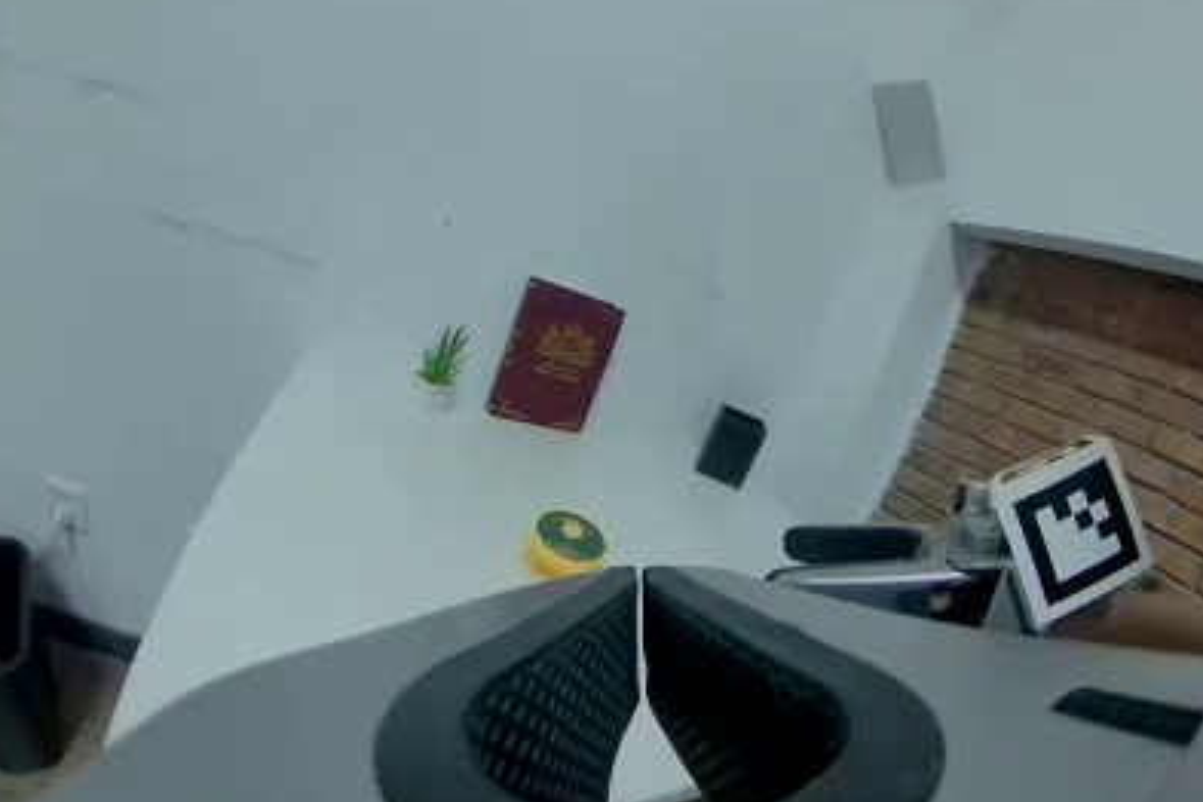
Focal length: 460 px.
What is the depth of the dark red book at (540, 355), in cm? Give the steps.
Real span ≈ 16.0 cm
Endpoints: (506, 344), (602, 376)
Apparent span = sqrt((602 - 506)^2 + (376 - 344)^2) = 101 px
Depth = focal length * real span / apparent span = 460 * 16.0 / 101 = 72.9 cm
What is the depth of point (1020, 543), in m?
0.162
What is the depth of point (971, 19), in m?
0.742
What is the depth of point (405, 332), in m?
0.635
